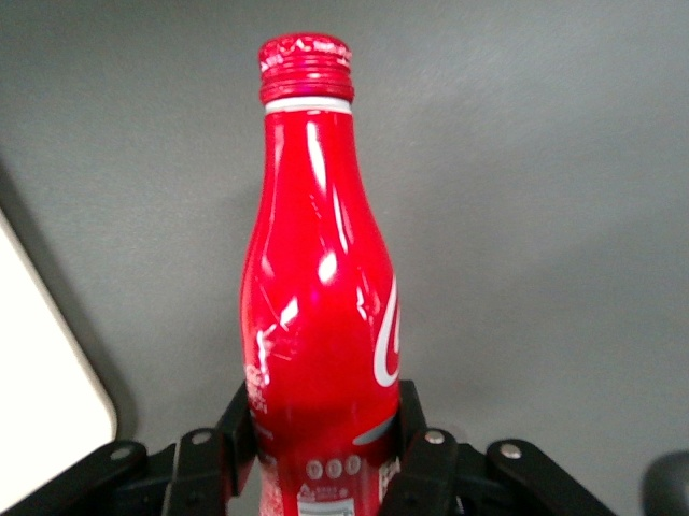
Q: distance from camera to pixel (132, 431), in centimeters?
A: About 26 cm.
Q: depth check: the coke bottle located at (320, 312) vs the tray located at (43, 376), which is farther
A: The tray, I'd say.
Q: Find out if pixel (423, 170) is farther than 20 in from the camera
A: No
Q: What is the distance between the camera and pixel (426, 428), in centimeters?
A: Estimated at 11 cm.
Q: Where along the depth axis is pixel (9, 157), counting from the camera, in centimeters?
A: Roughly 23 cm.
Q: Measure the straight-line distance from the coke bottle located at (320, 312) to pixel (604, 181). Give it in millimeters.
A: Roughly 224 mm.
